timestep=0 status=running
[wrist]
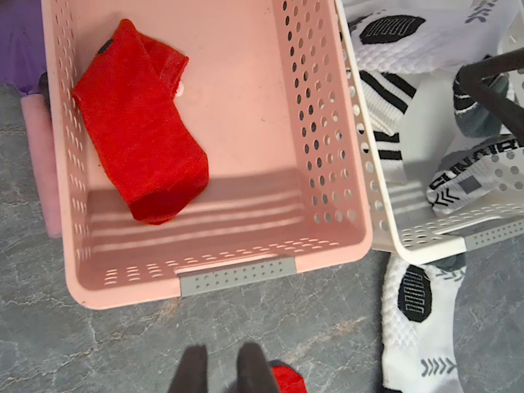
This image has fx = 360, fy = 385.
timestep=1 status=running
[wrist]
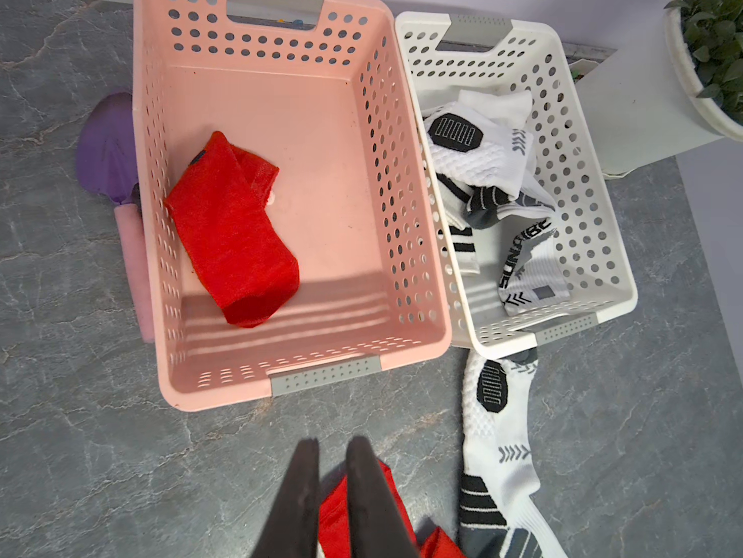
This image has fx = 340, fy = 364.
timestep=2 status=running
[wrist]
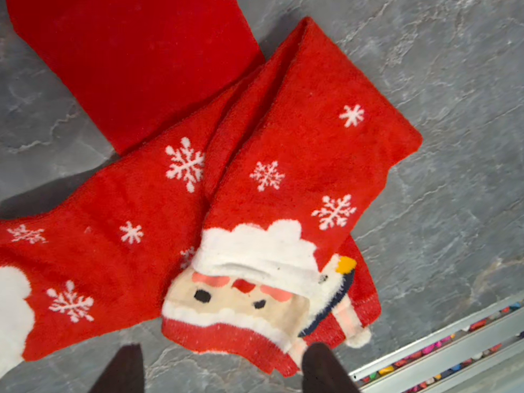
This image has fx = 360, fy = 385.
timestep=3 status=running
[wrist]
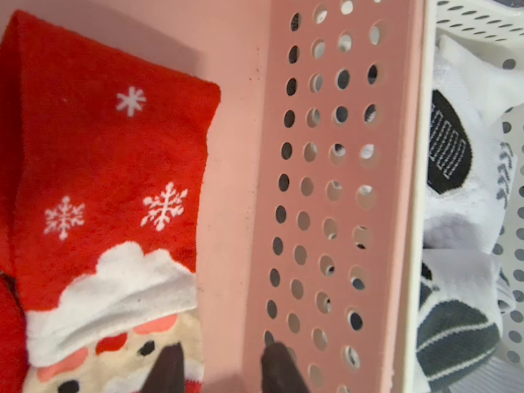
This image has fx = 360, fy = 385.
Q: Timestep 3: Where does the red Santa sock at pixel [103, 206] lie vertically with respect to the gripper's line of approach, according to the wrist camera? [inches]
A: Around 0.4 in up, I think.
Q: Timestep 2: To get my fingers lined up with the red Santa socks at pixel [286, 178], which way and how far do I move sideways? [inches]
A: It comes to 1.3 in to the right.
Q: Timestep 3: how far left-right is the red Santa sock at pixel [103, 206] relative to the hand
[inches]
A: 1.7 in to the left, approximately.
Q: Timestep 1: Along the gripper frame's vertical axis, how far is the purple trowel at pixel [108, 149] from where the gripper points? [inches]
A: The purple trowel at pixel [108, 149] is 1.7 in up.
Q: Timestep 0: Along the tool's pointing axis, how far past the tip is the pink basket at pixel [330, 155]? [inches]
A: About 8.2 in along the axis.
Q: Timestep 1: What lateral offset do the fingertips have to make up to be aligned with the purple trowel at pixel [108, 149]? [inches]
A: It comes to 6.9 in to the left.
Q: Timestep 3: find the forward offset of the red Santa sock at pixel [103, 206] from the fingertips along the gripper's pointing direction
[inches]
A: About 2.2 in.
